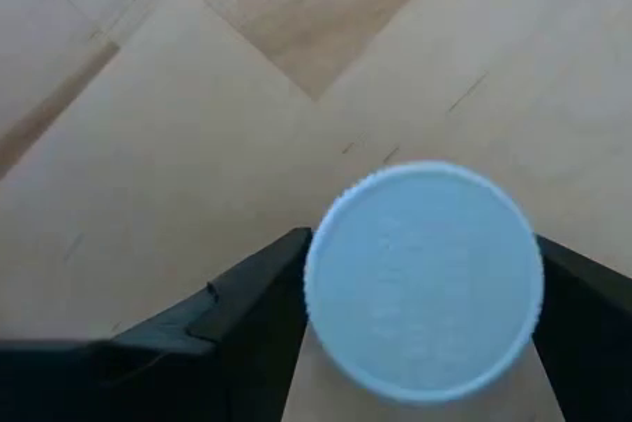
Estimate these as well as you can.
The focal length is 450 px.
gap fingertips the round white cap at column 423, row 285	3.7 centimetres.
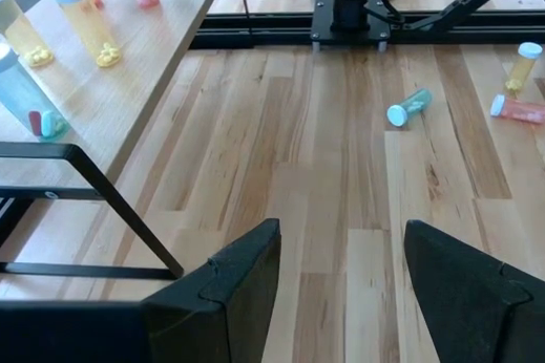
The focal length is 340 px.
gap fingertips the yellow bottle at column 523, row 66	44.1 centimetres.
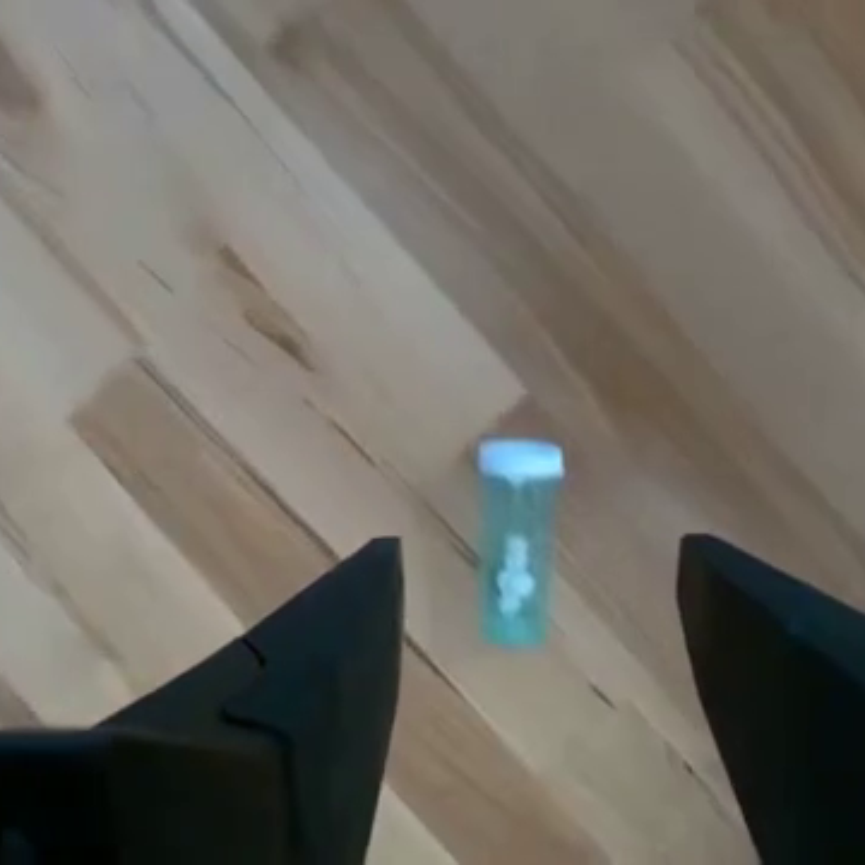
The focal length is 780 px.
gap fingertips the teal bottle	16.1 centimetres.
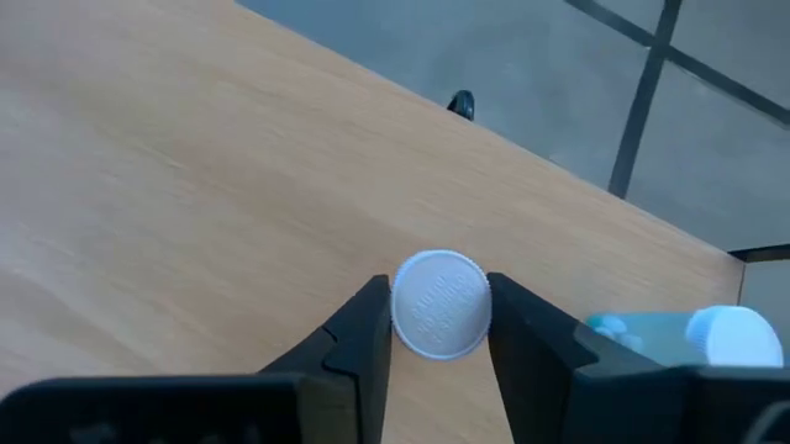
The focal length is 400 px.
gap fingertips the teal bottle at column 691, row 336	7.9 centimetres.
